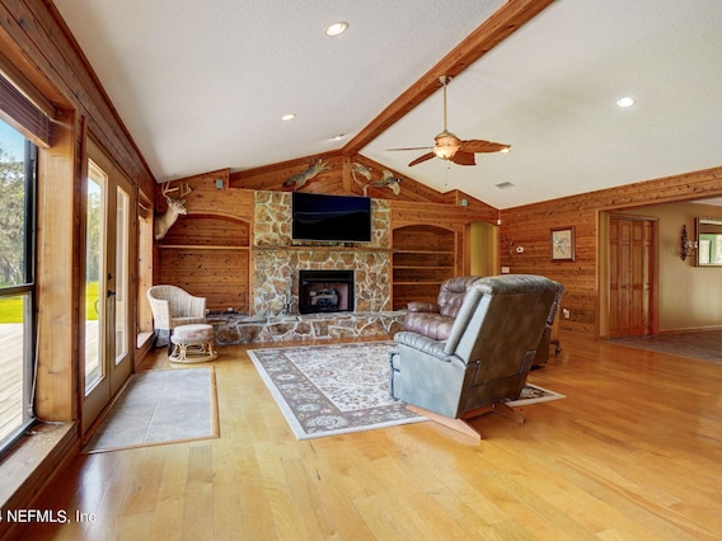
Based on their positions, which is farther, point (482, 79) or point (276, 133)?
point (276, 133)

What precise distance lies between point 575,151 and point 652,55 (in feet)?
7.48

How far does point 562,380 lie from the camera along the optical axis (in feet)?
14.3

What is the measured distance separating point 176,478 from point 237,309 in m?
5.32

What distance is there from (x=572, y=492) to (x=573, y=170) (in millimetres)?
5588

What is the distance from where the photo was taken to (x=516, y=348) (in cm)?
305

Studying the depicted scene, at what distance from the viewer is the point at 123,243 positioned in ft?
14.1

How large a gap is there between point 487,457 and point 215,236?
6.28 m

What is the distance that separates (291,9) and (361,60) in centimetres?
123

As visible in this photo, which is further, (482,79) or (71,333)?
(482,79)

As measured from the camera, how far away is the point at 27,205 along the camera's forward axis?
2.33 meters

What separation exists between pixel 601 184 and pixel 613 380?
3687mm

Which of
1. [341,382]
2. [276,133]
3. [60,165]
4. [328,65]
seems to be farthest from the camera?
[276,133]

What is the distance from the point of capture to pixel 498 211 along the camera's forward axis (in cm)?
900

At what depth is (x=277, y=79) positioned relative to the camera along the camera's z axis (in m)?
3.49

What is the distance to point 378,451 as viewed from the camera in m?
2.63

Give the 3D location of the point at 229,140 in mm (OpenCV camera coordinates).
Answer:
(-1676, -1661, 5056)

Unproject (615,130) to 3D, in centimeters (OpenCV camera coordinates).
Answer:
(326, -180, 507)

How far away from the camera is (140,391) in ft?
12.5

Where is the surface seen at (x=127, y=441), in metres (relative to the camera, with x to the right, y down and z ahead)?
(-1.60, 1.17, 2.73)

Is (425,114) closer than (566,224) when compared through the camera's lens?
Yes

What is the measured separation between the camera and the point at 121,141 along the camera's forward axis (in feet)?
12.5

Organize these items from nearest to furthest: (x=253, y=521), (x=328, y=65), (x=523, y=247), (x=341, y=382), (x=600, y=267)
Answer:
(x=253, y=521) < (x=328, y=65) < (x=341, y=382) < (x=600, y=267) < (x=523, y=247)
